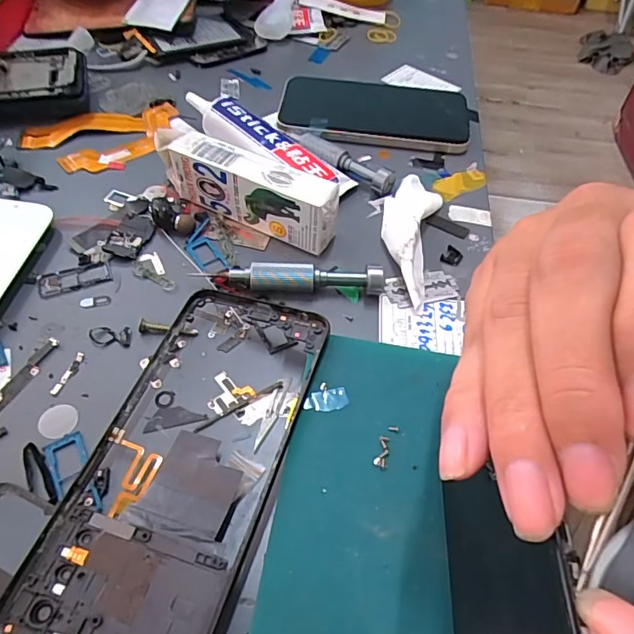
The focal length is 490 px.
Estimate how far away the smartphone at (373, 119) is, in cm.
38.9
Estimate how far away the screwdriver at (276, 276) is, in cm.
27.2
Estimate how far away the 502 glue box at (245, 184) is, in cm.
29.9
